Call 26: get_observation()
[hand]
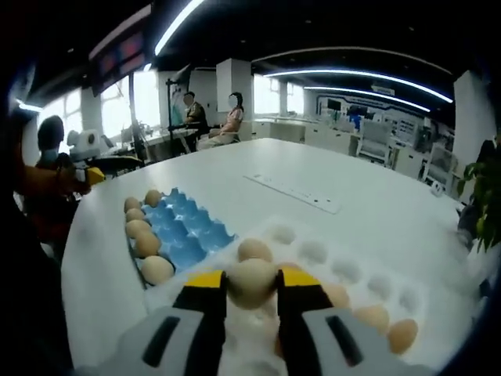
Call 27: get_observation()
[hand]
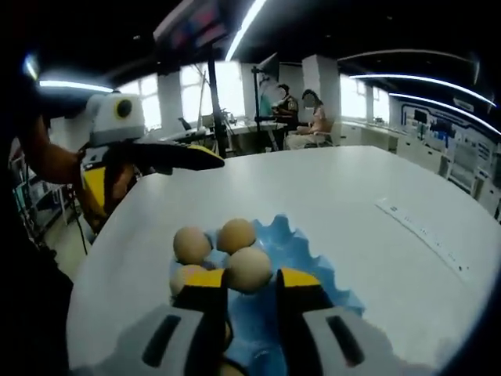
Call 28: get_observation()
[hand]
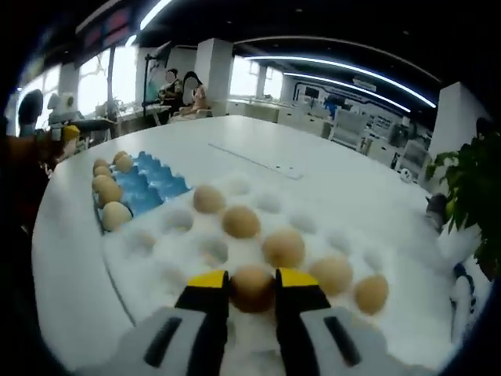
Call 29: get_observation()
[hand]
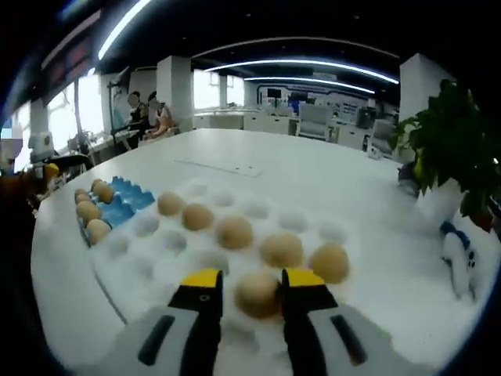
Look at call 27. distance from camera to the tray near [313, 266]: 0.136 meters
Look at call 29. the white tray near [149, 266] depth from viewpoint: 0.126 meters
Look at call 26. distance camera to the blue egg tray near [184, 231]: 0.236 meters
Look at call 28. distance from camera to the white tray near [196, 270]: 0.121 meters
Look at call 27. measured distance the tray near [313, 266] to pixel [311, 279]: 0.059 meters
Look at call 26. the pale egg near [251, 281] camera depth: 0.102 meters
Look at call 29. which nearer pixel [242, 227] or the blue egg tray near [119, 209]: pixel [242, 227]
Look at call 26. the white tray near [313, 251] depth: 0.195 meters
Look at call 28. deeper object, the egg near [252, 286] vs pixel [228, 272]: pixel [228, 272]
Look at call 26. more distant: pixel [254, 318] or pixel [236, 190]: pixel [236, 190]
